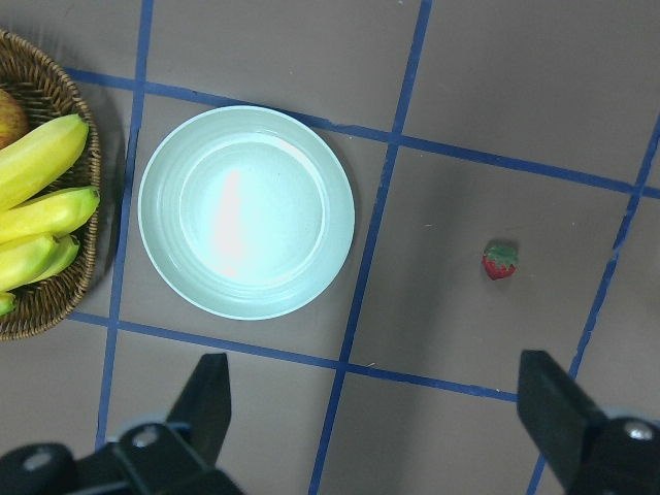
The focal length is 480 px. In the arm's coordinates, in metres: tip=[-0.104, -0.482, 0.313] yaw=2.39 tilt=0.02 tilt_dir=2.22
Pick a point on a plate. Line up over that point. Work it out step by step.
Plate: at (245, 210)
Spot straight below the gripper: (350, 221)
Gap right in the image ≈ -0.098 m
Gap up in the image ≈ 0.011 m
Image right, in the arm's axes = (cos(yaw), sin(yaw)) = (cos(2.39), sin(2.39)) = (-0.731, 0.683)
Image up, in the arm's axes = (-sin(yaw), cos(yaw)) = (-0.683, -0.731)
Move = gap right * image right + gap up * image up = -0.098 * (-0.731, 0.683) + 0.011 * (-0.683, -0.731) = (0.064, -0.075) m
Target = tip + move = (-0.104, -0.482) + (0.064, -0.075) = (-0.040, -0.557) m
Distance to move = sqrt(0.064^2 + (-0.075)^2) = 0.099 m
Already lined up (within 0.02 m)? 0.099 >= 0.02, so no
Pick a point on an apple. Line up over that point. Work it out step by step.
Apple: at (14, 128)
Spot straight below the gripper: (350, 221)
Gap right in the image ≈ -0.276 m
Gap up in the image ≈ 0.089 m
Image right, in the arm's axes = (cos(yaw), sin(yaw)) = (cos(2.39), sin(2.39)) = (-0.731, 0.683)
Image up, in the arm's axes = (-sin(yaw), cos(yaw)) = (-0.683, -0.731)
Move = gap right * image right + gap up * image up = -0.276 * (-0.731, 0.683) + 0.089 * (-0.683, -0.731) = (0.141, -0.254) m
Target = tip + move = (-0.104, -0.482) + (0.141, -0.254) = (0.037, -0.736) m
Distance to move = sqrt(0.141^2 + (-0.254)^2) = 0.291 m
Already lined up (within 0.02 m)? 0.291 >= 0.02, so no
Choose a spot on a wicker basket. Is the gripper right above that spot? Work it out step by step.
Wicker basket: at (31, 76)
Spot straight below the gripper: (350, 221)
Gap right in the image ≈ -0.278 m
Gap up in the image ≈ 0.135 m
Image right, in the arm's axes = (cos(yaw), sin(yaw)) = (cos(2.39), sin(2.39)) = (-0.731, 0.683)
Image up, in the arm's axes = (-sin(yaw), cos(yaw)) = (-0.683, -0.731)
Move = gap right * image right + gap up * image up = -0.278 * (-0.731, 0.683) + 0.135 * (-0.683, -0.731) = (0.111, -0.289) m
Target = tip + move = (-0.104, -0.482) + (0.111, -0.289) = (0.007, -0.771) m
Distance to move = sqrt(0.111^2 + (-0.289)^2) = 0.310 m
Lined up (within 0.02 m)? 0.310 >= 0.02, so no
